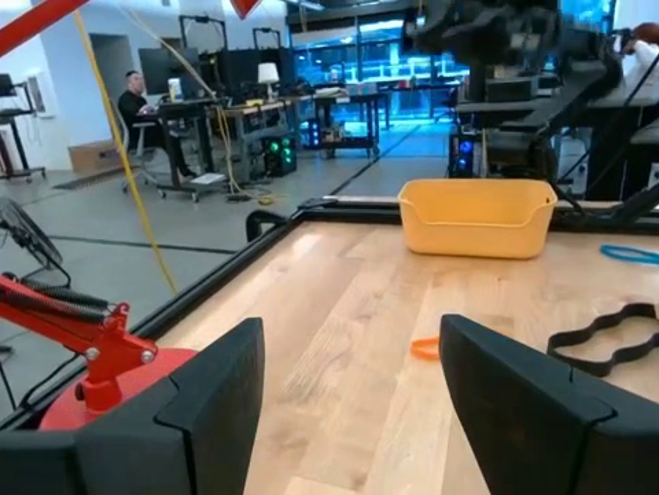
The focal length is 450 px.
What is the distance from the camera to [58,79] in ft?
16.462

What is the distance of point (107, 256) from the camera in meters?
3.131

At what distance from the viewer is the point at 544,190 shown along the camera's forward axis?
63.9 centimetres

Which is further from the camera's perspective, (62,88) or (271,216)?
(62,88)

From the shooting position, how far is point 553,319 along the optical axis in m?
0.455

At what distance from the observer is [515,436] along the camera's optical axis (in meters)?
0.076

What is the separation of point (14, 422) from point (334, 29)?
5202 millimetres

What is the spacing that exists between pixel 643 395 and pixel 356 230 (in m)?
0.474

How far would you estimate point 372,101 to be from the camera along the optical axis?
4.884 meters

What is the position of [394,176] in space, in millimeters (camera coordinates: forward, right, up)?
(4033, 580, 633)

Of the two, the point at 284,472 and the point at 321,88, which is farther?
the point at 321,88

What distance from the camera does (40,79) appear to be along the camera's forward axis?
493.3 cm

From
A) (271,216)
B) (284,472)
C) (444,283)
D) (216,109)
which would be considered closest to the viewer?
(284,472)

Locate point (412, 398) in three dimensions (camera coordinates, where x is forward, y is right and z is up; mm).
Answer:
(356, 66, -120)

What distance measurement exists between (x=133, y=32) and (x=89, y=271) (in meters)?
3.055

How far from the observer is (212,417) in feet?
0.215

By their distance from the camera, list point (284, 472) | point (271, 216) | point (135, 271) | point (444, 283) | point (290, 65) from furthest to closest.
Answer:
point (290, 65)
point (135, 271)
point (271, 216)
point (444, 283)
point (284, 472)

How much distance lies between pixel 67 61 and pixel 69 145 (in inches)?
37.94

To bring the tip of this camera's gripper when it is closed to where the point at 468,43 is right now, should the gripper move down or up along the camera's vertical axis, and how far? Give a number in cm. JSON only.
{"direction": "up", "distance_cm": 24.7}

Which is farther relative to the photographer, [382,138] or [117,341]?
[382,138]

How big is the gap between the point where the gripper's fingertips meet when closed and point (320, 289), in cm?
44.2

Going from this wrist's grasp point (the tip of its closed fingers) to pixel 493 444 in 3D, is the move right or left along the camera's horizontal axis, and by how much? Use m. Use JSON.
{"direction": "right", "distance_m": 0.025}

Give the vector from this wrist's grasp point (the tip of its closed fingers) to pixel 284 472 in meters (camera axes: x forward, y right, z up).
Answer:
(0.183, -0.035, -0.129)

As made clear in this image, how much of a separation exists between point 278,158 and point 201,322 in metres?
4.553

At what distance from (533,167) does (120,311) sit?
606mm

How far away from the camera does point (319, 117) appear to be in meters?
4.995

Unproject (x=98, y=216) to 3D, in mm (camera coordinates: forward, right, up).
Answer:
(4132, -2210, 295)
